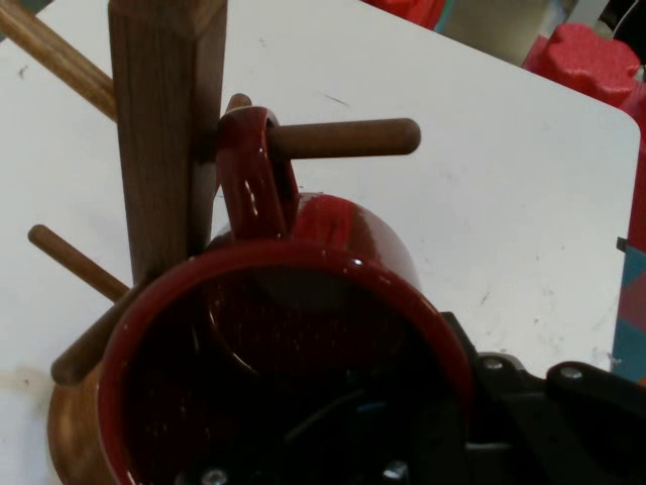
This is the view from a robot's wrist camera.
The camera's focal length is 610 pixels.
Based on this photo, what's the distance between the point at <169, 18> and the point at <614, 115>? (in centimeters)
64.0 cm
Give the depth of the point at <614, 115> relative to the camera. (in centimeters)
66.8 cm
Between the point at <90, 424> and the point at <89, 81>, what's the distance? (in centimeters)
26.7 cm
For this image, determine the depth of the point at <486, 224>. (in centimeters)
54.5 cm
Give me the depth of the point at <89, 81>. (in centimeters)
17.1 cm
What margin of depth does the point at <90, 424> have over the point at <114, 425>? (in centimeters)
22.8 cm
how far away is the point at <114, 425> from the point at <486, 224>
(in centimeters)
44.8 cm
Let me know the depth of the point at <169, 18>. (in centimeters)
14.0 cm
